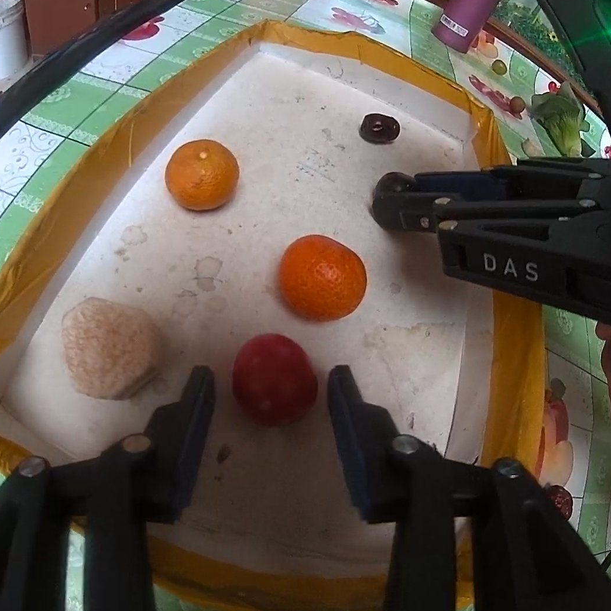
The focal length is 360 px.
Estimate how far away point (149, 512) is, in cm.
6.2
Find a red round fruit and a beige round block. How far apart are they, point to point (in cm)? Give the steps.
Red round fruit: pixel (273, 374), depth ~ 10.6 cm
Beige round block: pixel (110, 340), depth ~ 9.7 cm
Gap in the image plane ~ 4.9 cm
Depth gap = 10.6 - 9.7 = 0.9 cm
Straight-line distance = sqrt(gap in the image plane**2 + depth gap**2) = sqrt(4.9**2 + 0.9**2) = 5.0 cm
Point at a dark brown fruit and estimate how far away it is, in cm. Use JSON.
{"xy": [380, 129], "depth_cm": 20.4}
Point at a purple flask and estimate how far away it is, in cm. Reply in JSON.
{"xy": [461, 26], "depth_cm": 35.5}
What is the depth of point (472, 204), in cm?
12.0
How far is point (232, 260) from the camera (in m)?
0.15
